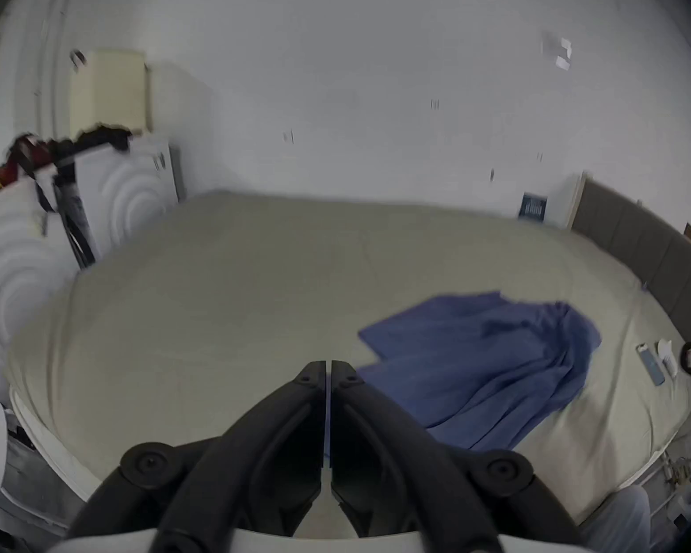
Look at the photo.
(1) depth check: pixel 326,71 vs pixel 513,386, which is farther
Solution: pixel 326,71
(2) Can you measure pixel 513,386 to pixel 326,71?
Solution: roughly 119 cm
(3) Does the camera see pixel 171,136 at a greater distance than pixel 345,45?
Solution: Yes.
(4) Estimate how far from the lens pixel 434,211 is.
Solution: Its depth is about 97 cm.
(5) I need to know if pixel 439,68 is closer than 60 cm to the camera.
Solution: No.
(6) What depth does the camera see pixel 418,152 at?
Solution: That's 99 cm.
